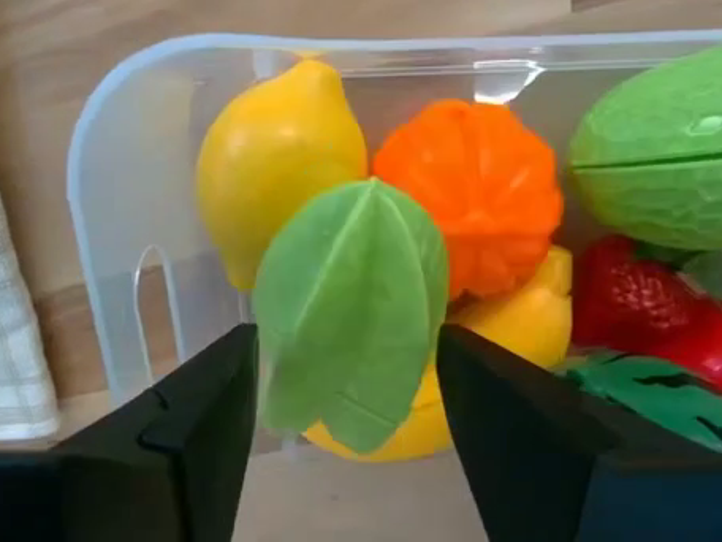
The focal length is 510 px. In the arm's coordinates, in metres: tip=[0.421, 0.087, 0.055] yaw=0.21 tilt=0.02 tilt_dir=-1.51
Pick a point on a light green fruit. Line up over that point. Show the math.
Light green fruit: pixel (695, 148)
Going straight down, the gripper lands at: (358, 350)
Offset right in the image ≈ 0.072 m
Offset up in the image ≈ 0.041 m
Image right, in the arm's axes = (cos(yaw), sin(yaw)) = (cos(0.21), sin(0.21)) = (0.978, 0.208)
Image up, in the arm's axes = (-sin(yaw), cos(yaw)) = (-0.208, 0.978)
Move = offset right · image right + offset up · image up = 0.072 · (0.978, 0.208) + 0.041 · (-0.208, 0.978) = (0.062, 0.055) m
Goal = tip + move = (0.421, 0.087) + (0.062, 0.055) = (0.483, 0.142) m
Length of the move = √(0.062² + 0.055²) = 0.083 m
Lined up to begin with (within 0.02 m)? 0.083 ≥ 0.02, so no
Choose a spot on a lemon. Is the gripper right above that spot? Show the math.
Lemon: pixel (277, 148)
Going straight down, the gripper lands at: (358, 350)
Offset right in the image ≈ -0.017 m
Offset up in the image ≈ 0.039 m
Image right, in the arm's axes = (cos(yaw), sin(yaw)) = (cos(0.21), sin(0.21)) = (0.978, 0.208)
Image up, in the arm's axes = (-sin(yaw), cos(yaw)) = (-0.208, 0.978)
Move = offset right · image right + offset up · image up = -0.017 · (0.978, 0.208) + 0.039 · (-0.208, 0.978) = (-0.025, 0.035) m
Goal = tip + move = (0.421, 0.087) + (-0.025, 0.035) = (0.396, 0.122) m
Length of the move = √((-0.025)² + 0.035²) = 0.043 m
Lined up (within 0.02 m)? 0.043 ≥ 0.02, so no
